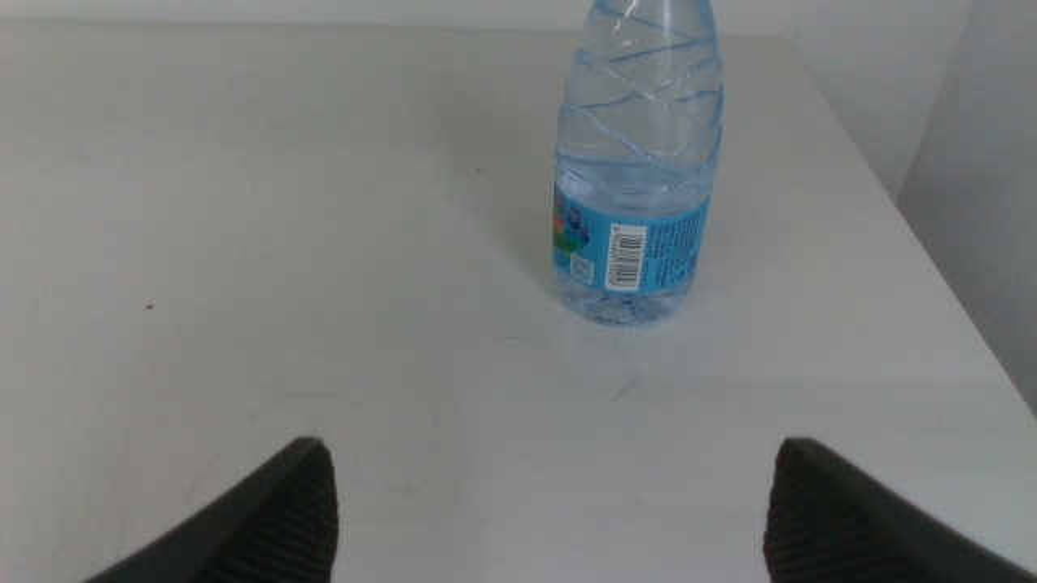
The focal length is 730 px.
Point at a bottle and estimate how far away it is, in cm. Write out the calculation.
Location: (639, 112)
Edges: (556, 158), (714, 165)
Size in the image = sqrt((714 - 556)^2 + (165 - 158)^2) = 158 px
Real size ≈ 5.9 cm
Depth = focal length * real size / size in the image = 730 * 5.9 / 158 = 27.3 cm
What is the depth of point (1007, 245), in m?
0.515
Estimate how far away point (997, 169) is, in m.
0.527
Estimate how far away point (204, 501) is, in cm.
25.1
